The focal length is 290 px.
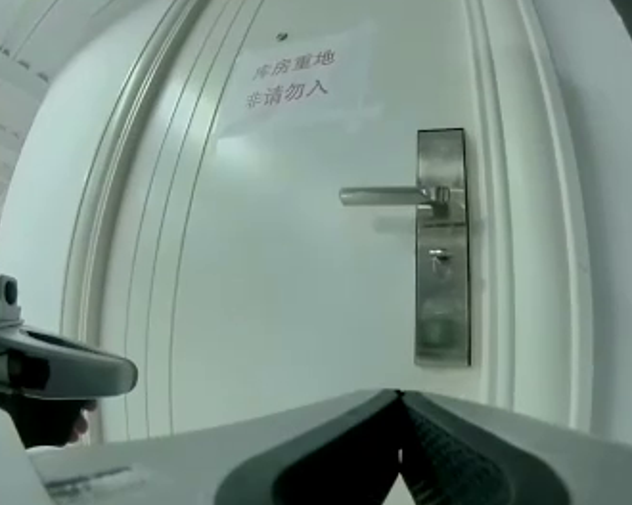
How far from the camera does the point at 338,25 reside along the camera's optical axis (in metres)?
0.527

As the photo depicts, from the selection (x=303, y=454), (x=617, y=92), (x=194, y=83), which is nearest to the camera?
(x=303, y=454)

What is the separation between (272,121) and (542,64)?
46.8 centimetres

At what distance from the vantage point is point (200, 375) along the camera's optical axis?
1.625ft

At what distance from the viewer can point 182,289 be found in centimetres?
54.6

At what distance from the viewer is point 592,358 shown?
0.205 metres

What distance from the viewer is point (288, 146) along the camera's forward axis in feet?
1.636

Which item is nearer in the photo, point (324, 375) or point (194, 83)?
point (324, 375)

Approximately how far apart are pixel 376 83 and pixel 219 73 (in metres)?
0.427

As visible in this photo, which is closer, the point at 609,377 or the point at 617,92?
the point at 609,377

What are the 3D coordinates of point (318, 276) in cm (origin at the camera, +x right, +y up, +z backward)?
(0.3, -3.5, -42.2)

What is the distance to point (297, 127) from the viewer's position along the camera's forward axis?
0.499 metres

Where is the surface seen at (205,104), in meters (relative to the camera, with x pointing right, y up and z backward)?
(-0.271, 0.337, -0.644)

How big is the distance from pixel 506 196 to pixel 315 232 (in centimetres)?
27.4

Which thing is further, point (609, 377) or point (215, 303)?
point (215, 303)

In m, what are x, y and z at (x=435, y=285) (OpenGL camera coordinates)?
(0.147, -0.044, -0.338)

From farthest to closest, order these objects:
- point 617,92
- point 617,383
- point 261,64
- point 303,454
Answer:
point 261,64 → point 617,92 → point 617,383 → point 303,454

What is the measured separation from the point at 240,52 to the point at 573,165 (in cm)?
75.1

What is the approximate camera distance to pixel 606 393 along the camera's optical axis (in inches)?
7.65

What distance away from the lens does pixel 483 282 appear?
0.307 m

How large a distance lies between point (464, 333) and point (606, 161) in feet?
0.966

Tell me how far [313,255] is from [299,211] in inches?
3.00

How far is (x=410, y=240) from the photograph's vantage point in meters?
0.371
